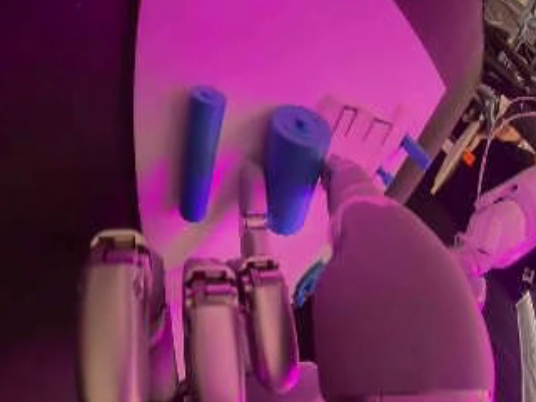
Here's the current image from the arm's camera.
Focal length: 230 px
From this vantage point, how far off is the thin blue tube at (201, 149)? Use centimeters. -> The z-distance from the camera to the thin blue tube at (201, 149) is 8.0 cm.
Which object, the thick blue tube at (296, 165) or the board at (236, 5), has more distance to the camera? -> From the camera's viewpoint, the farther of the thick blue tube at (296, 165) and the board at (236, 5) is the thick blue tube.
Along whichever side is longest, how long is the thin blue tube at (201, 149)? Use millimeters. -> Judging from the image, the thin blue tube at (201, 149) is about 48 mm long.
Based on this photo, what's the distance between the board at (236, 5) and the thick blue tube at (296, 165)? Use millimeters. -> The straight-line distance between the board at (236, 5) and the thick blue tube at (296, 165) is 66 mm.
